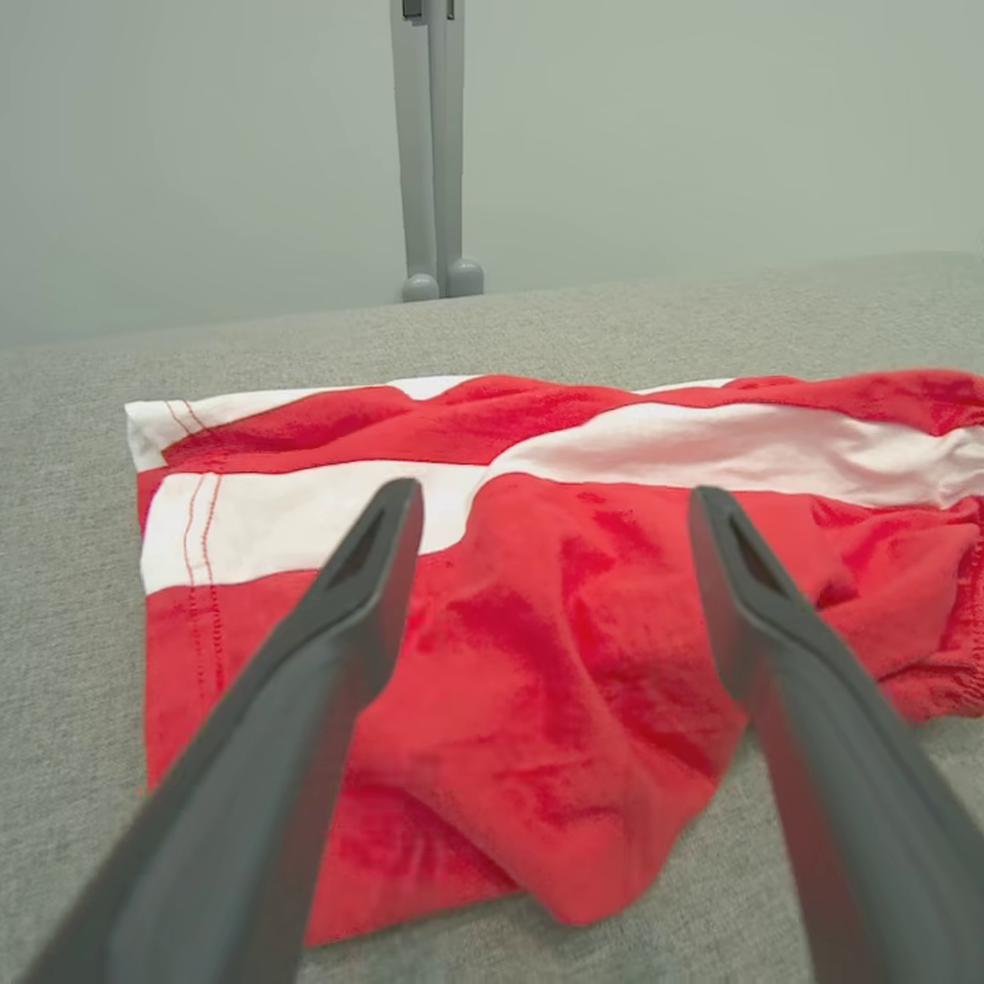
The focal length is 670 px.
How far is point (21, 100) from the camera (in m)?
0.47
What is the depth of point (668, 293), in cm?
42.5
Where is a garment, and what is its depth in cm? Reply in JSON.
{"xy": [551, 729], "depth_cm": 14.7}
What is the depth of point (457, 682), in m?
0.16
